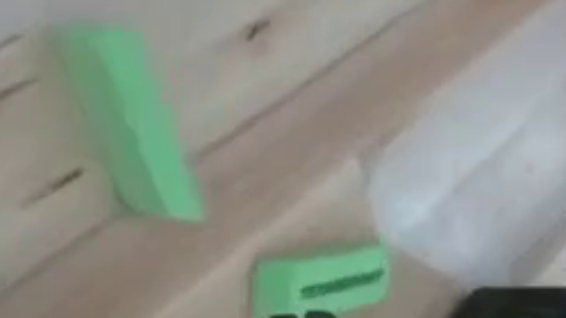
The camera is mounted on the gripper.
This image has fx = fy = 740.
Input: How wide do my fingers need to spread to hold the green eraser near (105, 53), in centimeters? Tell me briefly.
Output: Width-wise, the green eraser near (105, 53) comes in at 2.1 centimeters.
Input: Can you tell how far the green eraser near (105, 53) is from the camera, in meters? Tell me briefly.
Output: The camera sees the green eraser near (105, 53) at a depth of 0.182 meters.
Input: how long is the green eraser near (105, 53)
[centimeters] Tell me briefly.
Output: The length of the green eraser near (105, 53) is about 5.3 centimeters.
